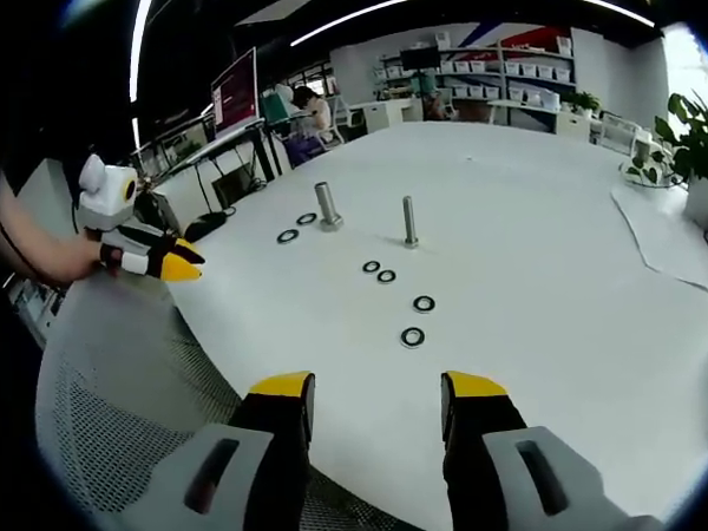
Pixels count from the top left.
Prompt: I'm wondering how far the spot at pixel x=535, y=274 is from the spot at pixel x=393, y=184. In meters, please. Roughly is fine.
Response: 0.31

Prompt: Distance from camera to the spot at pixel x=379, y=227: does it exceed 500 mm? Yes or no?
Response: No.

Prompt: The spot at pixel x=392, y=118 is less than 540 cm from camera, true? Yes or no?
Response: Yes.

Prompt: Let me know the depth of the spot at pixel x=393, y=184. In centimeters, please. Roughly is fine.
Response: 44

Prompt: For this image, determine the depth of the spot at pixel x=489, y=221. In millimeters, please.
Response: 292

